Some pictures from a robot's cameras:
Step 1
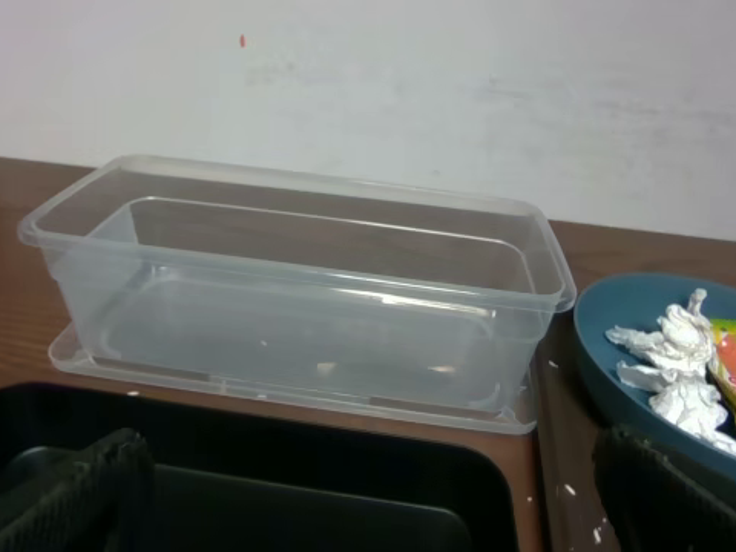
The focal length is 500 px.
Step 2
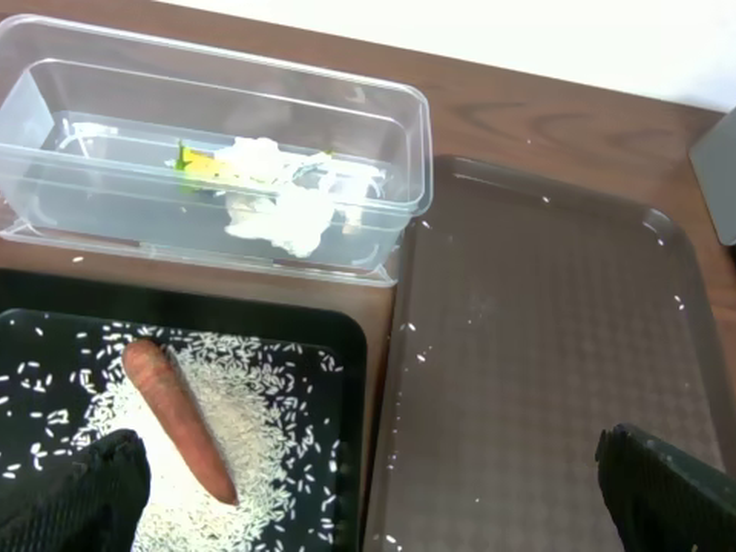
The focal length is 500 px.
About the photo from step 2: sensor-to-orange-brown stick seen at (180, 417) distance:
31.0 centimetres
